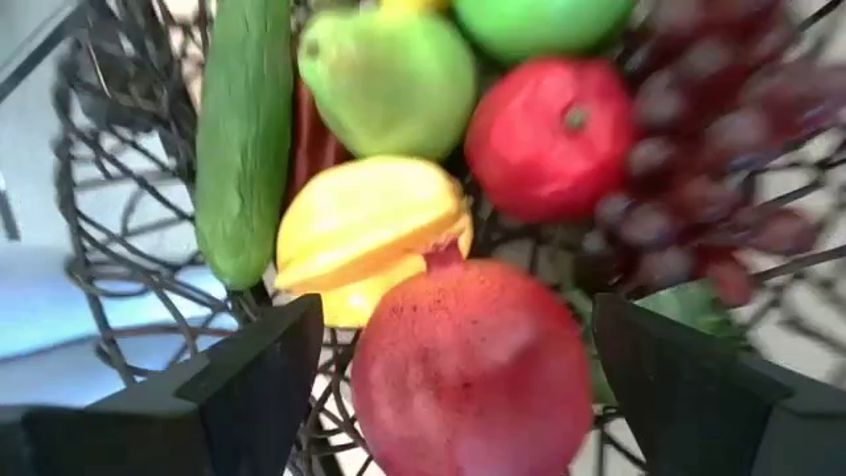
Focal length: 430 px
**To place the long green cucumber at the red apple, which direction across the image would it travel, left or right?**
Right.

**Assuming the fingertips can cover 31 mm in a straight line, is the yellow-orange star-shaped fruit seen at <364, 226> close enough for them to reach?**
No.

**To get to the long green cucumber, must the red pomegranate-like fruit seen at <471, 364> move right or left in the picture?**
Left.

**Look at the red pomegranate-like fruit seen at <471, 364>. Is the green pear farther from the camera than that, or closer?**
Farther.

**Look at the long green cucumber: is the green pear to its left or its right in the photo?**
Right.

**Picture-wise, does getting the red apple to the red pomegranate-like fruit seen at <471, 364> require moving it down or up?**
Down.

